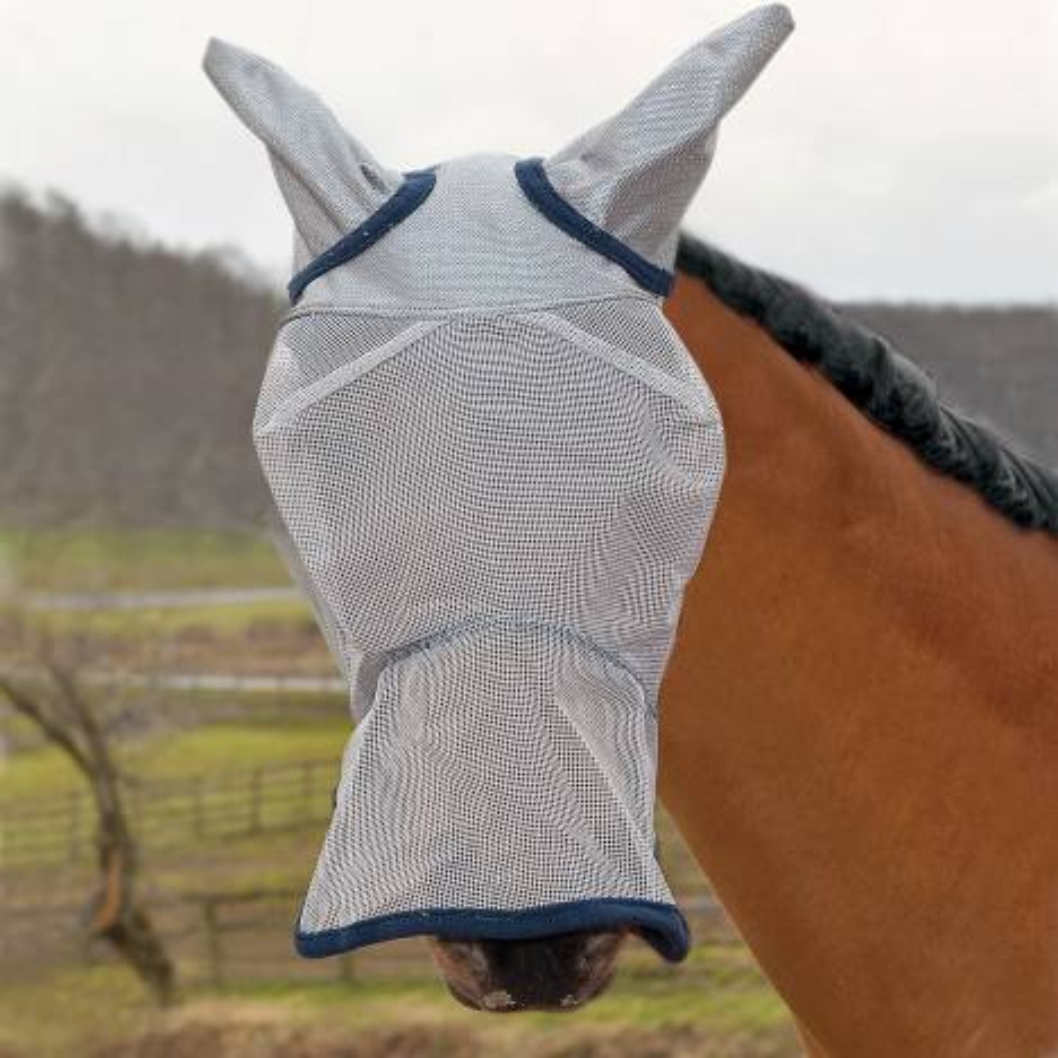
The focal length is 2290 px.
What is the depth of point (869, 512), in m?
1.654
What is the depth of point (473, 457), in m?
1.358
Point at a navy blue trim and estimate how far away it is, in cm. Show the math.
Location: (512, 928)
Edges: (295, 932), (683, 918)
Size in pixels = √((683 − 295)² + (932 − 918)²) = 388 px
Real size ≈ 22.4 cm
Depth = focal length × real size / size in pixels = 2290 × 22.4 / 388 = 132.2 cm
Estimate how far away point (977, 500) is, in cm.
171.7
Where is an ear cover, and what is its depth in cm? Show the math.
Location: (301, 145)
Edges: (215, 39), (362, 220)
Size in pixels = √((362 − 215)² + (220 − 39)²) = 233 px
Real size ≈ 14.8 cm
Depth = focal length × real size / size in pixels = 2290 × 14.8 / 233 = 145.5 cm
